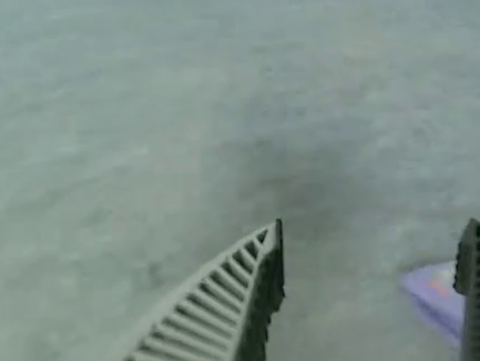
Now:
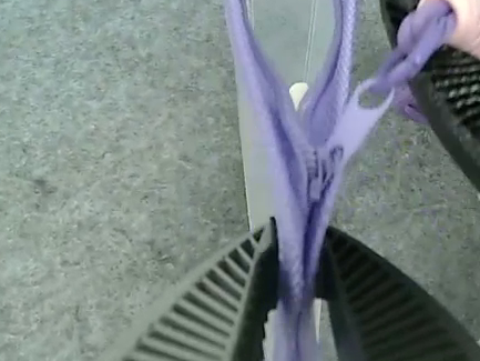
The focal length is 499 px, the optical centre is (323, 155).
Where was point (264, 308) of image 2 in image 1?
on the gripper
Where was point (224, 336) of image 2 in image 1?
on the gripper
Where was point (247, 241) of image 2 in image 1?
on the gripper
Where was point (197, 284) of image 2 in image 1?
on the gripper
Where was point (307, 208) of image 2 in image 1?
moved
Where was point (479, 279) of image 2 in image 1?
out of view
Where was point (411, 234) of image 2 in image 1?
out of view
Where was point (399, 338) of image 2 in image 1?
on the gripper
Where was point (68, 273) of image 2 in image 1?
out of view
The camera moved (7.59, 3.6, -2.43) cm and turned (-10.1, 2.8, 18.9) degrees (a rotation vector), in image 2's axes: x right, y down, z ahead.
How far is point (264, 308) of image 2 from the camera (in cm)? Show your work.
Match in image 1: it moves with the camera, so can't triangulate
Depth ≈ 11.2 cm
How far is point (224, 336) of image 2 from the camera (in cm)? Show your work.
Match in image 1: it moves with the camera, so can't triangulate
Depth ≈ 8.9 cm
